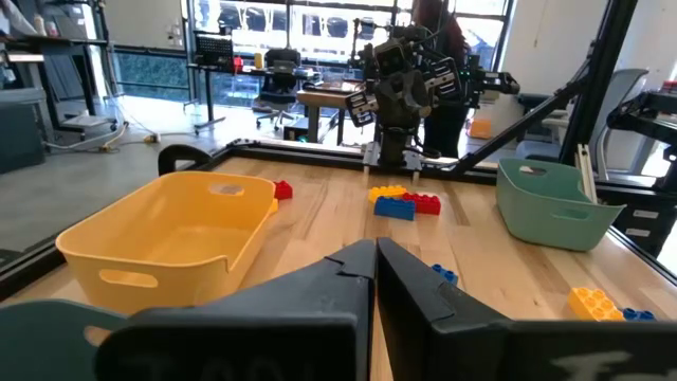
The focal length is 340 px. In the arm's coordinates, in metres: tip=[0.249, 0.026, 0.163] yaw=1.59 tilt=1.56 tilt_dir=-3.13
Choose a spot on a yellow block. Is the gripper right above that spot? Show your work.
Yellow block: pixel (590, 305)
Where the gripper would land: below the picture
Gap right in the picture: about 0.262 m
Gap up in the picture: about 0.194 m
Picture right, in the arm's axes = (cos(yaw), sin(yaw)) = (cos(1.59), sin(1.59)) = (-0.019, 1.000)
Picture up, in the arm's axes = (-sin(yaw), cos(yaw)) = (-1.000, -0.019)
Move = gap right * picture right + gap up * picture up = 0.262 * (-0.019, 1.000) + 0.194 * (-1.000, -0.019) = (-0.199, 0.258) m
Goal = tip + move = (0.249, 0.026) + (-0.199, 0.258) = (0.050, 0.284) m
Length of the move = sqrt((-0.199)^2 + 0.258^2) = 0.326 m
Lined up (within 0.02 m)? 0.326 >= 0.02, so no
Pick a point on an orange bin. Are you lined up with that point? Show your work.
Orange bin: pixel (161, 252)
Where the gripper would land: below the picture
Gap right in the picture: about -0.211 m
Gap up in the picture: about 0.257 m
Picture right, in the arm's axes = (cos(yaw), sin(yaw)) = (cos(1.59), sin(1.59)) = (-0.019, 1.000)
Picture up, in the arm's axes = (-sin(yaw), cos(yaw)) = (-1.000, -0.019)
Move = gap right * picture right + gap up * picture up = -0.211 * (-0.019, 1.000) + 0.257 * (-1.000, -0.019) = (-0.253, -0.216) m
Goal = tip + move = (0.249, 0.026) + (-0.253, -0.216) = (-0.004, -0.190) m
Length of the move = sqrt((-0.253)^2 + (-0.216)^2) = 0.333 m
Lined up (within 0.02 m)? 0.333 >= 0.02, so no
